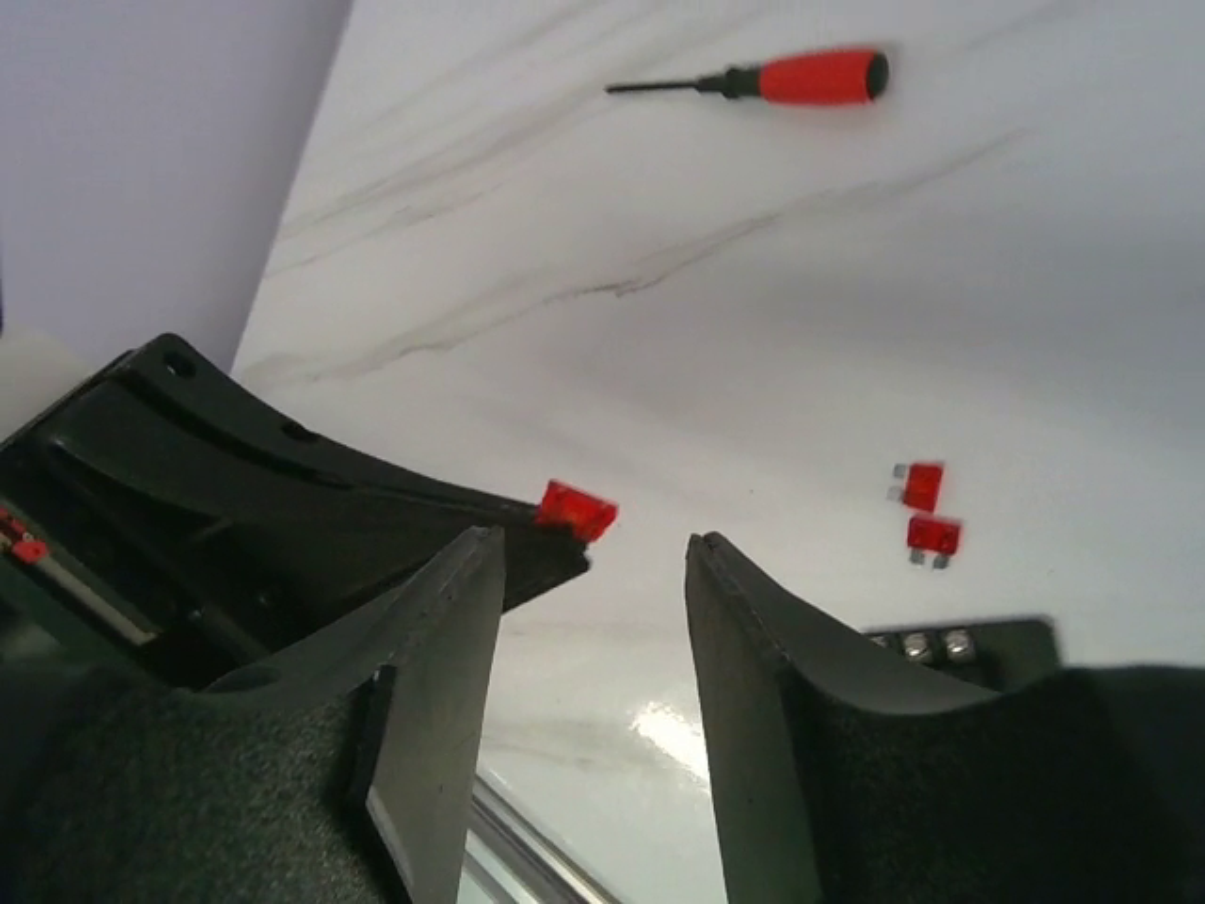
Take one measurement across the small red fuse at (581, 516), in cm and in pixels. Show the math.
True size: about 1.8 cm
Edges: (543, 501), (608, 527)
Size in pixels = sqrt((608 - 543)^2 + (527 - 501)^2) = 70 px
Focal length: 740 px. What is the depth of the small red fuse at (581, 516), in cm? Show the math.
Distance = focal length * true size / size in pixels = 740 * 1.8 / 70 = 19.0 cm
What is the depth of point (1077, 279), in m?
0.271
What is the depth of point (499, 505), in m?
0.191
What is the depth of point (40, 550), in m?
0.155
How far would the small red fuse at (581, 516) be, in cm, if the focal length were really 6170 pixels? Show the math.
Distance = focal length * true size / size in pixels = 6170 * 1.8 / 70 = 158.7 cm
